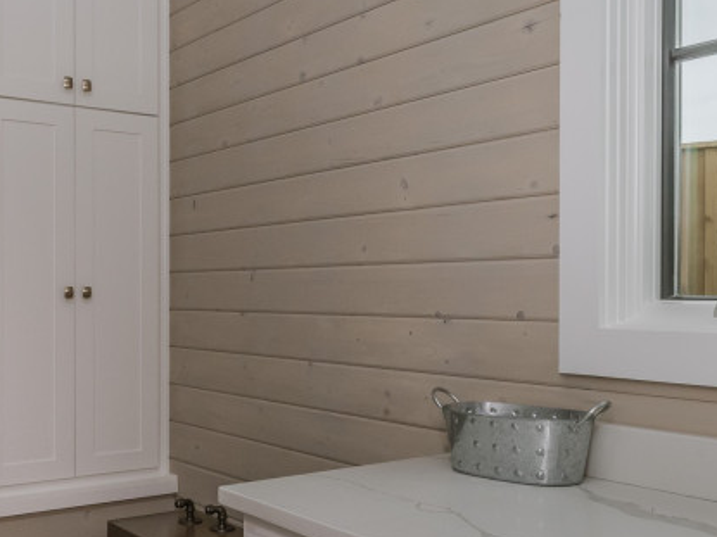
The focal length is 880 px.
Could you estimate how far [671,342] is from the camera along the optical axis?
1540mm

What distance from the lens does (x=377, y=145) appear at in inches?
83.9

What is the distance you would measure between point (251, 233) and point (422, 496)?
123 cm

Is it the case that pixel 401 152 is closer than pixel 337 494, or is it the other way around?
pixel 337 494

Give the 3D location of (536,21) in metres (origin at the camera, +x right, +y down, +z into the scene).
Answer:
(0.34, -0.48, 1.77)

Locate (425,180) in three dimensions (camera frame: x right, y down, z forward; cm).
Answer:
(14, -19, 200)

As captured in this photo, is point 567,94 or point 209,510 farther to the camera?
point 209,510

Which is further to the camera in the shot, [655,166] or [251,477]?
[251,477]

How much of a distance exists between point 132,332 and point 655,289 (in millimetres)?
1736

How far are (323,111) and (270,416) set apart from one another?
859mm

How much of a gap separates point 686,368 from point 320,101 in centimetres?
118

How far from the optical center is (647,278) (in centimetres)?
166

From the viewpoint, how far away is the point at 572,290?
1683 millimetres

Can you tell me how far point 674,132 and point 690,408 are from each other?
50 cm

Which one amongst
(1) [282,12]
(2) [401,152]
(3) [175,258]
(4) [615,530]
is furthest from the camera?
(3) [175,258]

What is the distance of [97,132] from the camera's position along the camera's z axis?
2.76 metres

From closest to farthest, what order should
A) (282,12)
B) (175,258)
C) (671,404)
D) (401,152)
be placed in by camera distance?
(671,404)
(401,152)
(282,12)
(175,258)

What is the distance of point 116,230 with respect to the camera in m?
2.80

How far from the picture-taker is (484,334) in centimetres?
186

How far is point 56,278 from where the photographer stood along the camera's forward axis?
264cm

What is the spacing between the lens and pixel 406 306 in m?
2.05

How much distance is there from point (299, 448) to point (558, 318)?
0.92 metres

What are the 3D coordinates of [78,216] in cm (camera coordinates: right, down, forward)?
(-89, -16, 270)
